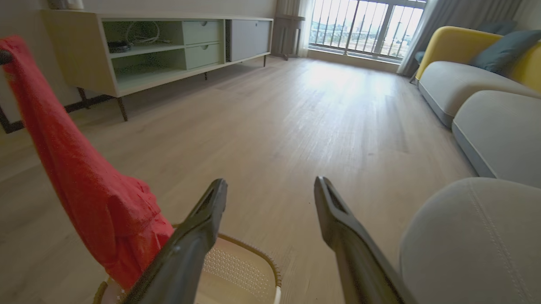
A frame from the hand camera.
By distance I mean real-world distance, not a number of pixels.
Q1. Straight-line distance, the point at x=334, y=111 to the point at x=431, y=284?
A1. approx. 137 centimeters

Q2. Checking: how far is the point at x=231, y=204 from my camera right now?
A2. approx. 76 centimeters

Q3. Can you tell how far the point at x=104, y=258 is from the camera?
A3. approx. 29 centimeters

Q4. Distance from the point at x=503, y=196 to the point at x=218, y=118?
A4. approx. 125 centimeters

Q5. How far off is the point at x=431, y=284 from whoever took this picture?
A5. approx. 37 centimeters

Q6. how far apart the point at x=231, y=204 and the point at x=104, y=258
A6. approx. 49 centimeters

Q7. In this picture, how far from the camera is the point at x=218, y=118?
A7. approx. 135 centimeters

